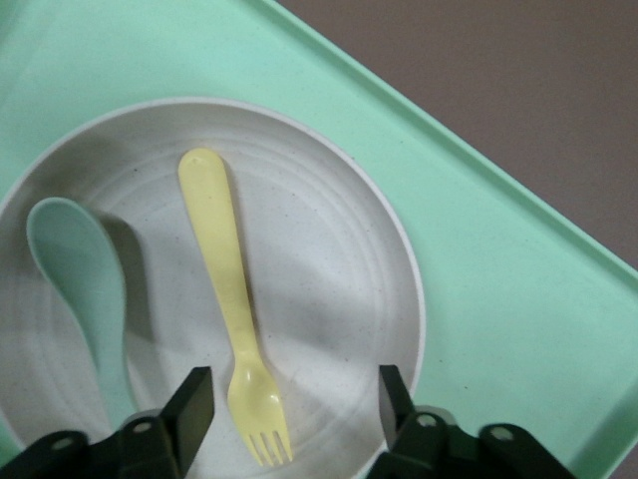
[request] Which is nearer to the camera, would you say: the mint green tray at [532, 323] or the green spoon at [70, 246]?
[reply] green spoon
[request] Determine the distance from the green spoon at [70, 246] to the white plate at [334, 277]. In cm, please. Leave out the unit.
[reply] 11.9
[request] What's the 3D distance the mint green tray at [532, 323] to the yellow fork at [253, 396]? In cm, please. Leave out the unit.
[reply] 14.7
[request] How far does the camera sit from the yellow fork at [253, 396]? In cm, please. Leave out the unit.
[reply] 19.1
